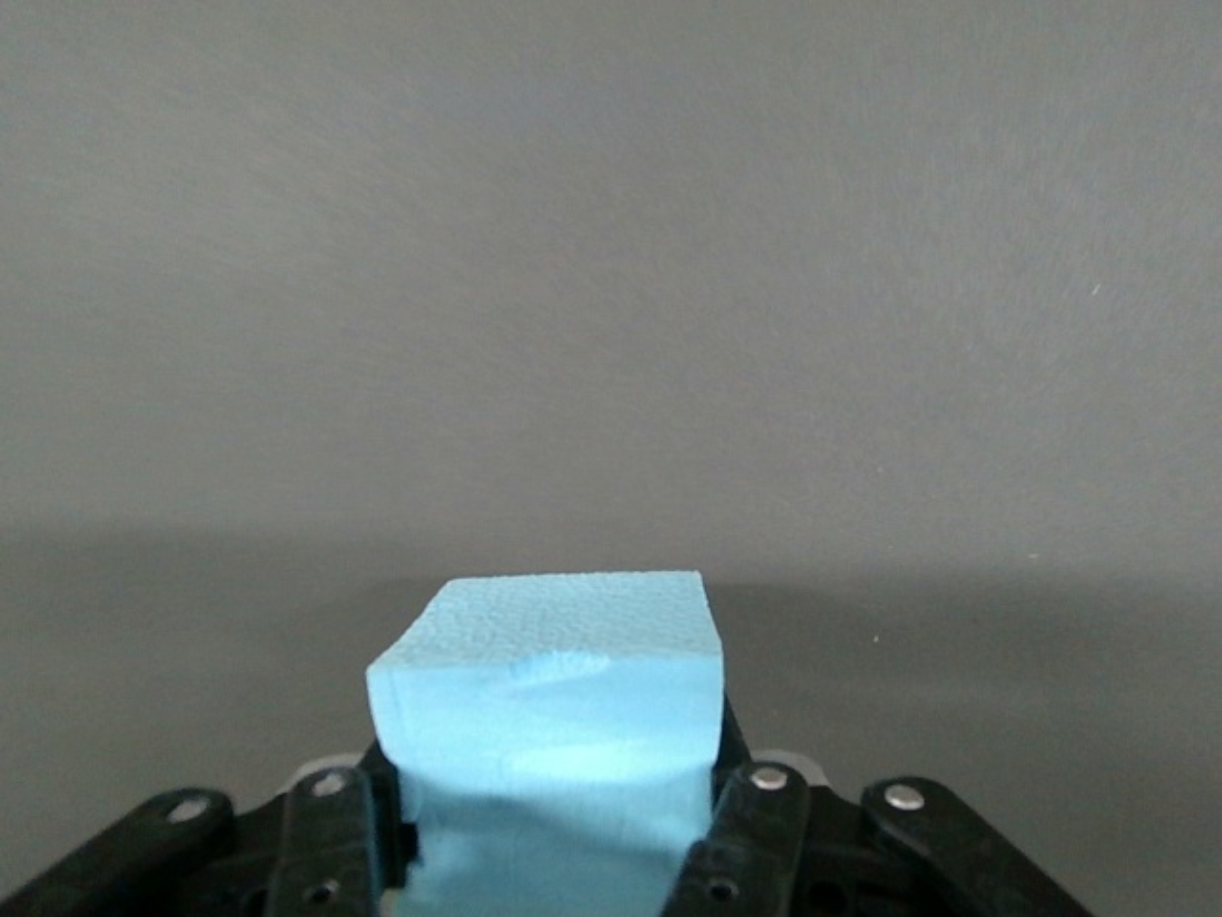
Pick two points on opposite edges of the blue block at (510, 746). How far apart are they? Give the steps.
Real span ~ 5.3 cm
Edges: (386, 750), (716, 742)
Span in the image = sqrt((716 - 386)**2 + (750 - 742)**2) = 330 px
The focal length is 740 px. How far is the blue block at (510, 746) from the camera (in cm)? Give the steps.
Depth = focal length * real span / span in the image = 740 * 5.3 / 330 = 11.9 cm
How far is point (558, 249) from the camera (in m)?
0.204
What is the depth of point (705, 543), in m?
0.212
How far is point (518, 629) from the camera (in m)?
0.132
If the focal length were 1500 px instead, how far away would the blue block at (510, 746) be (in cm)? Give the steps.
Depth = focal length * real span / span in the image = 1500 * 5.3 / 330 = 24.1 cm
